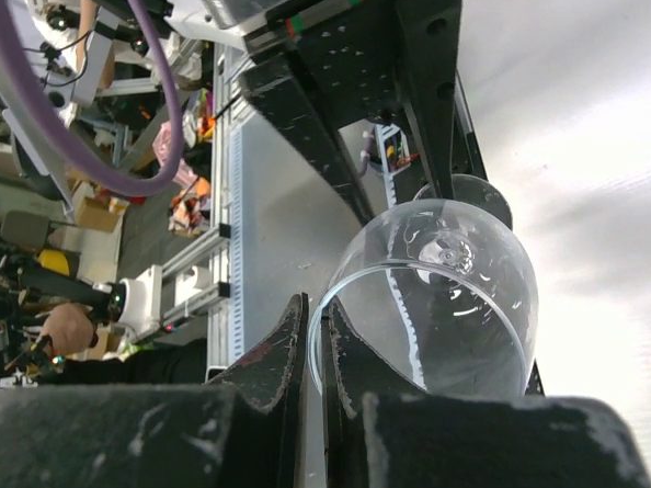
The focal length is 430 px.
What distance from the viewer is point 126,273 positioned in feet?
11.798

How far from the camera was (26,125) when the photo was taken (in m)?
0.498

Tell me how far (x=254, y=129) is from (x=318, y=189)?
0.276 meters

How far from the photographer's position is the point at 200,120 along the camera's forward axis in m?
2.378

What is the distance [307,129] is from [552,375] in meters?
0.317

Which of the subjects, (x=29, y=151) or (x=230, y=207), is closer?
(x=29, y=151)

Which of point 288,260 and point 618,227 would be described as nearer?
point 618,227

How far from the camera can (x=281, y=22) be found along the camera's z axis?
15.8 cm

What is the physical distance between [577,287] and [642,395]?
0.304 ft

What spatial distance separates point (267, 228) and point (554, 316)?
1.594 feet

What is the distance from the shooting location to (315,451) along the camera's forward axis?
0.109 meters

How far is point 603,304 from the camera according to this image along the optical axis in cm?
34.7

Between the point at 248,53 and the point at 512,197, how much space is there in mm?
341

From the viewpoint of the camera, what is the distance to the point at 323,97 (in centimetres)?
19.5

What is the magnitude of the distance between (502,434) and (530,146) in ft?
1.473

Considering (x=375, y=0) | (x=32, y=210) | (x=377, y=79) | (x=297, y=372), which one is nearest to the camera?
(x=297, y=372)

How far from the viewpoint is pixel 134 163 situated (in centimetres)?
352.7

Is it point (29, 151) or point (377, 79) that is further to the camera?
point (29, 151)

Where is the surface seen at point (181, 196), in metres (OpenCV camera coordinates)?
(-0.883, -0.289, 2.635)

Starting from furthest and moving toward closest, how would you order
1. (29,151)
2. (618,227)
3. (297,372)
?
1. (29,151)
2. (618,227)
3. (297,372)

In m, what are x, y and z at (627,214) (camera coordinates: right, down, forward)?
(0.249, -0.024, 0.348)

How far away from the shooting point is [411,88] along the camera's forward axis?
17.5cm

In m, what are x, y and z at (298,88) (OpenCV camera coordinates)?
(-0.010, -0.060, 0.164)
